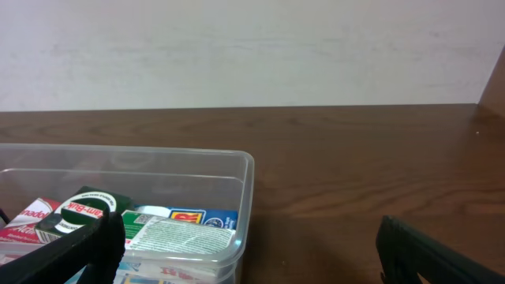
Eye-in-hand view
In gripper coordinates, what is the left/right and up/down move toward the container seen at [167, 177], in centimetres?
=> It's 10.0 centimetres to the left and 9.5 centimetres down in the gripper's frame.
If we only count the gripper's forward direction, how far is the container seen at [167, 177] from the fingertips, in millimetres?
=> Close to 188 millimetres.
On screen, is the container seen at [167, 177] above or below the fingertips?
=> The container seen at [167, 177] appears above the fingertips in the photo.
